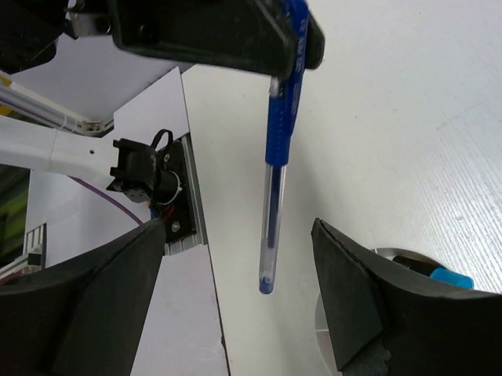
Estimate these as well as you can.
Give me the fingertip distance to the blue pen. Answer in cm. 6.8 centimeters in a straight line.
